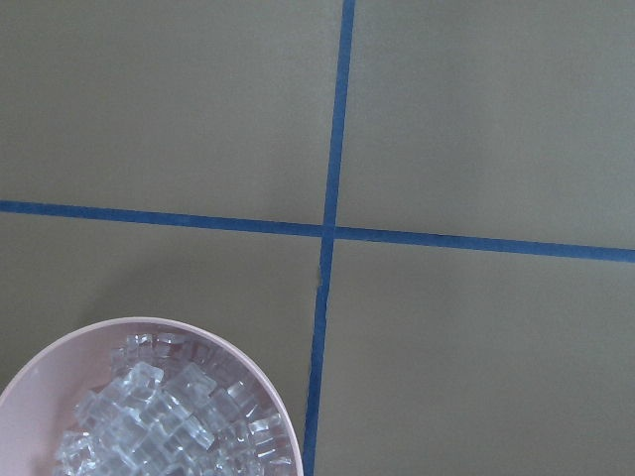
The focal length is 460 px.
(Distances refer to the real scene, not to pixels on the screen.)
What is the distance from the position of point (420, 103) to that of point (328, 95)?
7.6cm

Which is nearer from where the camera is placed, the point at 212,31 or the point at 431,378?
the point at 431,378

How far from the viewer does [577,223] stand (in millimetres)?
365

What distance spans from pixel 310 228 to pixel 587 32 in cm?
28.3

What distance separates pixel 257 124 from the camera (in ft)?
1.274

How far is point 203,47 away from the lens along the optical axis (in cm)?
39.8

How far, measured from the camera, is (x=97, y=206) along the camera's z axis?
38.9 centimetres

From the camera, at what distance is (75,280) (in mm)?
384

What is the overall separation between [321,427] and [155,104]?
303 millimetres

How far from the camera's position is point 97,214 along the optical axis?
38.8 centimetres

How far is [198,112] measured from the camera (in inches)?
15.44

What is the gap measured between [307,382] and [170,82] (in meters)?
0.278

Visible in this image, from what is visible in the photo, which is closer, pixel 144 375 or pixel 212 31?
pixel 144 375

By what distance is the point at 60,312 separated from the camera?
38.2 centimetres

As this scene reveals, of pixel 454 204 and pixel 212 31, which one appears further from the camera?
pixel 212 31

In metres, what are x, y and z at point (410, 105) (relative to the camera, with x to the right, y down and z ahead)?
(0.076, -0.109, 0.382)

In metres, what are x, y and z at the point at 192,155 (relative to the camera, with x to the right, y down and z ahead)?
(-0.107, -0.069, 0.389)

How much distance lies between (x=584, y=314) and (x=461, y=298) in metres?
0.095

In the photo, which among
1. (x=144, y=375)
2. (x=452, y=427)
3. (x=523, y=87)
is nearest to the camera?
(x=144, y=375)

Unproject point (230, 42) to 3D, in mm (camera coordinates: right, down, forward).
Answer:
(-76, -168, 397)

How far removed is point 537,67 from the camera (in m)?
0.379

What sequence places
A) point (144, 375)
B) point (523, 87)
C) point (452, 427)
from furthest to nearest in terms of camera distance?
point (523, 87) → point (452, 427) → point (144, 375)

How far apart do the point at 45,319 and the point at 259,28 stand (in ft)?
1.006
